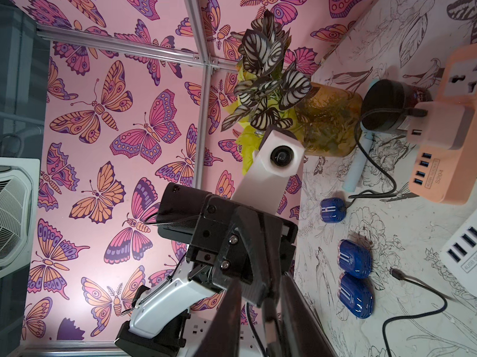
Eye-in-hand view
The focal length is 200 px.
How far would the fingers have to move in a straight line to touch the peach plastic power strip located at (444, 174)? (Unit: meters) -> I estimate 0.247 meters.
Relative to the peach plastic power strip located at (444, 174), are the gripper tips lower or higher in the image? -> The gripper tips are lower in the image.
